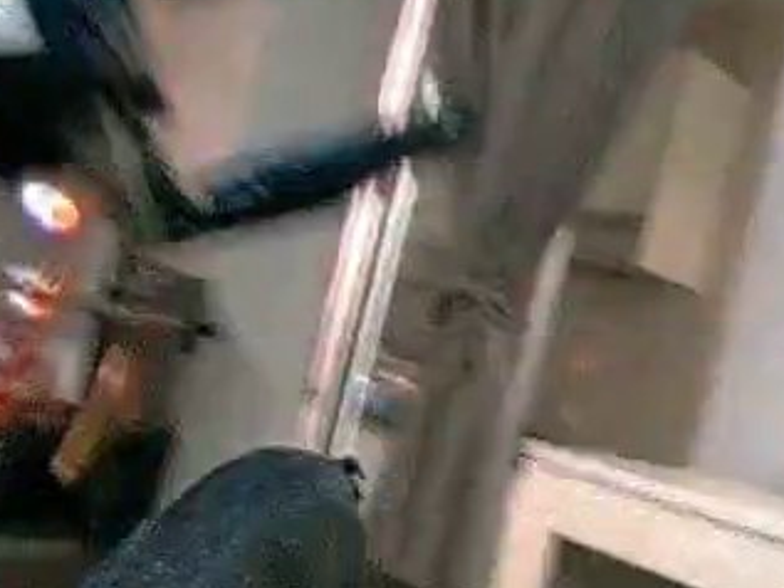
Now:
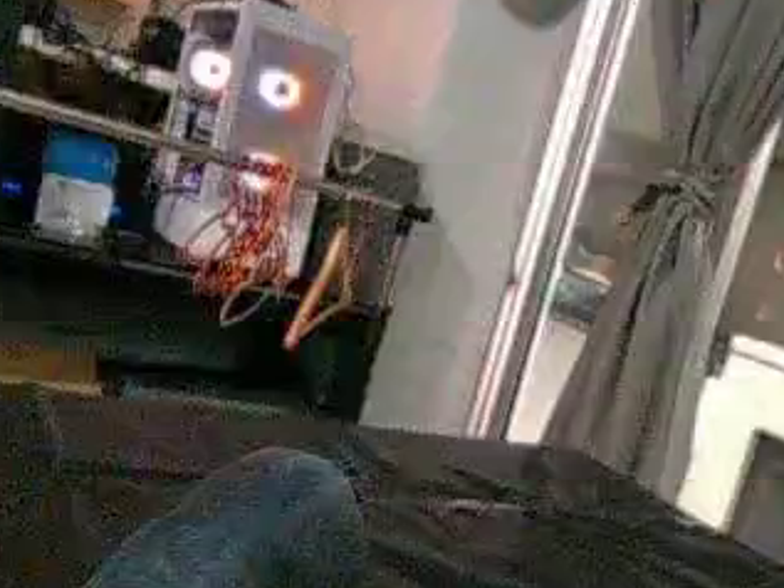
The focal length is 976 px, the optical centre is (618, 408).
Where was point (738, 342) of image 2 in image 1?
[535, 449]
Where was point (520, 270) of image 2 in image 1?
[315, 383]
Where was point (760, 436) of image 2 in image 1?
[561, 540]
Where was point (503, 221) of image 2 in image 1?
[298, 332]
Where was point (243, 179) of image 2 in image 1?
[5, 301]
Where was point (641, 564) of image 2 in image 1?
out of view
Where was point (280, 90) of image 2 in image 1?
[48, 207]
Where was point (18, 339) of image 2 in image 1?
out of view
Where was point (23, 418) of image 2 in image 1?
out of view
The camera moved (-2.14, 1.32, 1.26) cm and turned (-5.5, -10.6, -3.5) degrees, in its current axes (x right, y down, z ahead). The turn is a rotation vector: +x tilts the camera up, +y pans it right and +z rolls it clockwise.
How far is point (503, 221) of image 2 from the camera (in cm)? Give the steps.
In image 1: (298, 332)
Lens distortion: small
With the camera's turn undone = (298, 332) rotated by (5.5, 10.6, 3.5) degrees = (494, 228)
Shift in x = 494 - 503 = -9 px, too small to triangulate
Depth by eye: about 173.1 cm
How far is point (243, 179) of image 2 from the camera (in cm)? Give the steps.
In image 1: (5, 301)
Lens distortion: too large to triangulate
Depth by eye: about 129.2 cm
